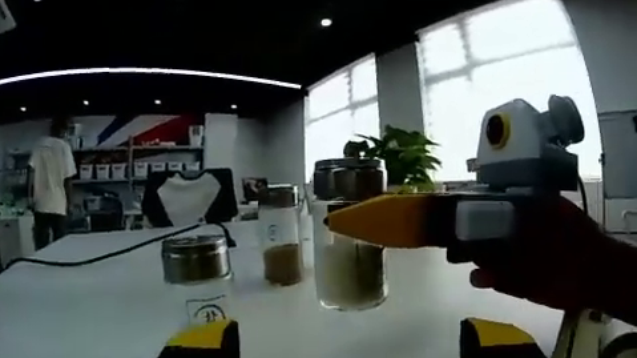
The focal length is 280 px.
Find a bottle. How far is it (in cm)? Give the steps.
Pixel: (279, 198)
Endpoints: (260, 236), (299, 234)
Apparent size = √((299 - 260)² + (236 - 234)²) = 39 px
Actual size ≈ 4.9 cm
Distance from the camera = focal length × actual size / apparent size = 280 × 4.9 / 39 = 35.2 cm
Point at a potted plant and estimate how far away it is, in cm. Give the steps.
Pixel: (403, 149)
Endpoints: (345, 148), (435, 166)
Apparent size = √((435 - 345)² + (166 - 148)²) = 92 px
Actual size ≈ 36.4 cm
Distance from the camera = focal length × actual size / apparent size = 280 × 36.4 / 92 = 110.8 cm
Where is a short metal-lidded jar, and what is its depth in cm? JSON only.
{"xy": [197, 261], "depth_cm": 13.4}
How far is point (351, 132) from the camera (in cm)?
364.6
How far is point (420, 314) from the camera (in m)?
0.234
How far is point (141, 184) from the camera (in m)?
3.716
